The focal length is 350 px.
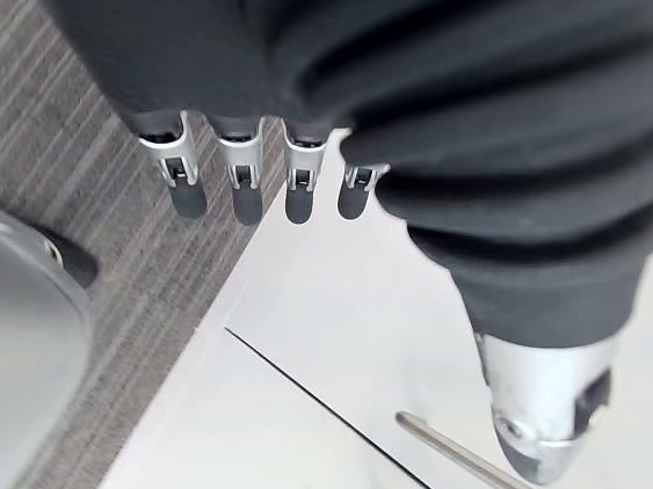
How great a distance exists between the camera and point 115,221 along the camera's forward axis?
1.774 ft

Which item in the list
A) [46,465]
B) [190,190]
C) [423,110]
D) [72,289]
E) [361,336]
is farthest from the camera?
[46,465]

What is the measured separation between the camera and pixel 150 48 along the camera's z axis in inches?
2.86

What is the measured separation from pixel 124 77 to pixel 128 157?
1.745 feet

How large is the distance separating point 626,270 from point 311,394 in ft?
1.09

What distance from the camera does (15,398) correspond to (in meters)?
0.15

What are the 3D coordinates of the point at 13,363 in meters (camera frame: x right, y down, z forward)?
(-0.132, 0.050, 0.149)

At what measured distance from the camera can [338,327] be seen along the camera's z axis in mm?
368

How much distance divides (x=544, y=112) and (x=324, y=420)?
12.70 inches

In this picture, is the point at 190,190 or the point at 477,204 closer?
the point at 477,204

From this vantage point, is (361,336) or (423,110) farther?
(361,336)

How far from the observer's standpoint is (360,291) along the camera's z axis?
0.37 m

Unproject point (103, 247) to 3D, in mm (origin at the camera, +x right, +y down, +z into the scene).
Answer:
(-335, 4, 537)

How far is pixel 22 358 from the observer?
153mm

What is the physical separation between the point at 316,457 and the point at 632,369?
0.24 metres

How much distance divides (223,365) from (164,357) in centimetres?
14.4

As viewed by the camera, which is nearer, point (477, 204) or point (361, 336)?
point (477, 204)

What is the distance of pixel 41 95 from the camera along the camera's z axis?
0.48 meters

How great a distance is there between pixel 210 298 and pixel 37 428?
1.559ft

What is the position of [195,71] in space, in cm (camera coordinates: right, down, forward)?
(-2.8, -3.7, 7.7)

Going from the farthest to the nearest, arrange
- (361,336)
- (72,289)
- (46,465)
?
(46,465) → (361,336) → (72,289)

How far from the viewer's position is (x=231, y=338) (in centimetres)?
55.5

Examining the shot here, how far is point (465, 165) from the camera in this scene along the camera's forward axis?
63mm
